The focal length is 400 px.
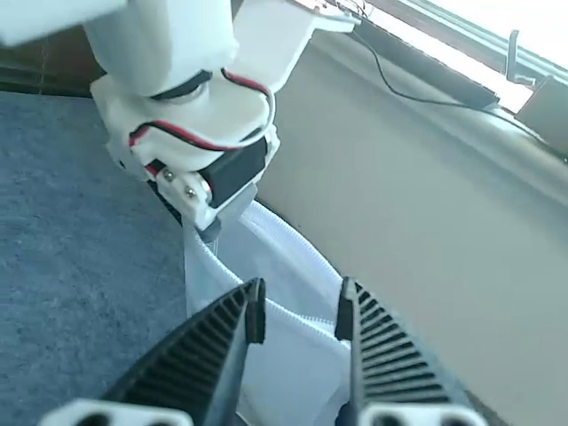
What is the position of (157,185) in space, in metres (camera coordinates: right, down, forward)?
(-0.055, -0.011, 0.162)

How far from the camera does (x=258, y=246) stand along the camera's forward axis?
8.72 inches

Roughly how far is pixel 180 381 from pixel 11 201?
1.444 feet

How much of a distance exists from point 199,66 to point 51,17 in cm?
4.5

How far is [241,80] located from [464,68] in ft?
2.63

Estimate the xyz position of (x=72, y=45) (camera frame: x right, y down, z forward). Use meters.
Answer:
(-0.350, -0.266, 0.635)

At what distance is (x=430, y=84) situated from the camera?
0.43 metres

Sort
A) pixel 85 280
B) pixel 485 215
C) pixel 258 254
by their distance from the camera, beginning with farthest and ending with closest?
pixel 485 215, pixel 85 280, pixel 258 254

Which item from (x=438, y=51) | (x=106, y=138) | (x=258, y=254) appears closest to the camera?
(x=258, y=254)

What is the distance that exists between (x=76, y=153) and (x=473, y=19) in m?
0.77

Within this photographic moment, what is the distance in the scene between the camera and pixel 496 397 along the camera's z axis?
1.516 feet

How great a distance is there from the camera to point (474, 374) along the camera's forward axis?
18.63 inches

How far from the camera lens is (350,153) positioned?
0.52 m

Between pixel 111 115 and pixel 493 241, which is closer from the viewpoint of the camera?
pixel 111 115

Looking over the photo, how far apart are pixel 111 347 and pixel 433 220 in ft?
1.18

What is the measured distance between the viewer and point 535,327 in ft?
1.39

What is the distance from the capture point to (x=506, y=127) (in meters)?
0.39

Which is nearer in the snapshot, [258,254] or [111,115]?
[111,115]

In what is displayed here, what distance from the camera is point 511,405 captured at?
17.83 inches

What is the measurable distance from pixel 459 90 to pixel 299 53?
30.1 centimetres

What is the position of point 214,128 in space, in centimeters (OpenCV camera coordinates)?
(-2.9, -3.1, 14.5)

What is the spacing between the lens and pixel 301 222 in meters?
0.59

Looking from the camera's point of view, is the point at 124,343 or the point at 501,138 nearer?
the point at 124,343
